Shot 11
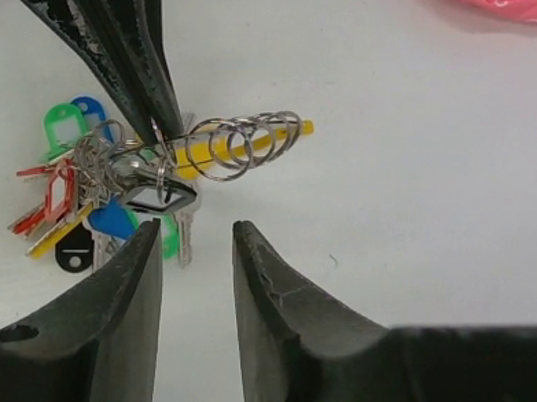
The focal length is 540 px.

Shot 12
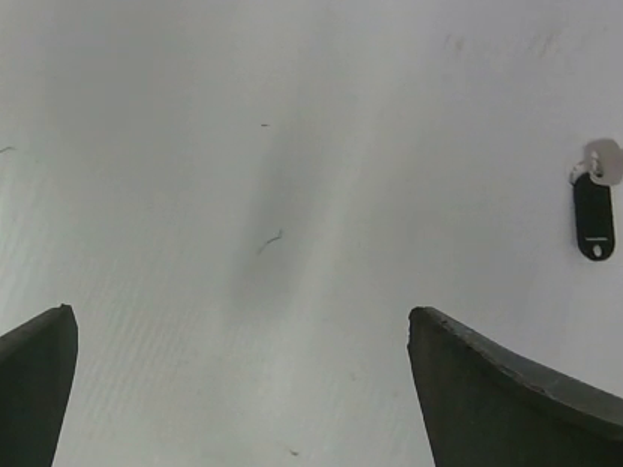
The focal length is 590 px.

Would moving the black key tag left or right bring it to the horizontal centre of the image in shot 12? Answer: left
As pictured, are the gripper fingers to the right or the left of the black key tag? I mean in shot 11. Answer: right
